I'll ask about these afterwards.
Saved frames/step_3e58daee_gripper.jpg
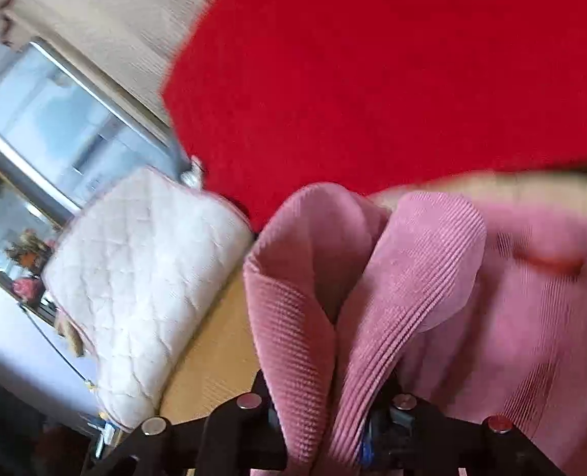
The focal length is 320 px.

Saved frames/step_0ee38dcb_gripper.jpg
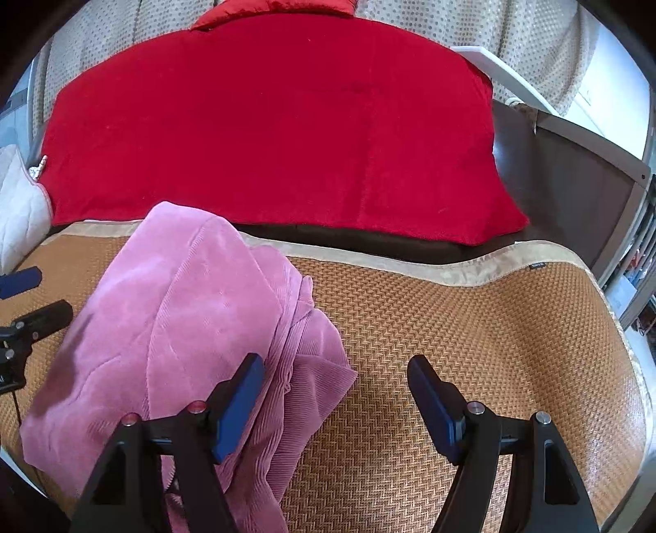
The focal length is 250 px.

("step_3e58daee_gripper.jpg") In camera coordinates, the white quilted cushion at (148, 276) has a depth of 0.582 m.
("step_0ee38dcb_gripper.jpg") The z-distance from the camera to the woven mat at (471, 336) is 0.287 m.
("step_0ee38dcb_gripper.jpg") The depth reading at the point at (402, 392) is 0.205 m.
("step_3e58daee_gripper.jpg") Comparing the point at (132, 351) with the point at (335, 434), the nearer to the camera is the point at (335, 434).
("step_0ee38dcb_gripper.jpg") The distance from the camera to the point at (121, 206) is 0.333 m.
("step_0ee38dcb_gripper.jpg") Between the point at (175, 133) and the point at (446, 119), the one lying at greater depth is the point at (446, 119).
